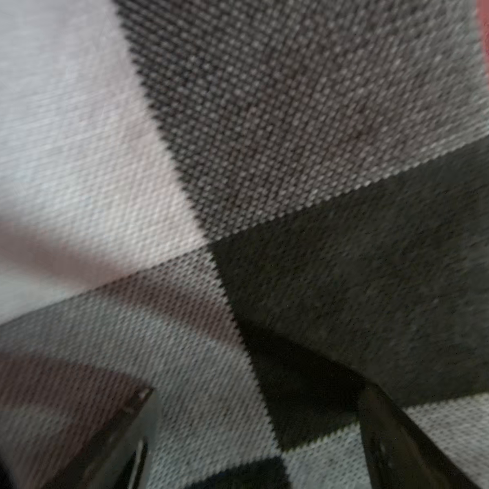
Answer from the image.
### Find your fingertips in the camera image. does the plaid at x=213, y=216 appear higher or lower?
Higher.

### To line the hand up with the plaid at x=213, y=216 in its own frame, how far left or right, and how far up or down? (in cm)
Left 1.3 cm; up 5.7 cm.

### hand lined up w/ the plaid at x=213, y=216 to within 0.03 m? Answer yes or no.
No.

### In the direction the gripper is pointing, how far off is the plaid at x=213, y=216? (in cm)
Around 1.4 cm.

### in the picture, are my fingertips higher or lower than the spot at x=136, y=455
Higher.

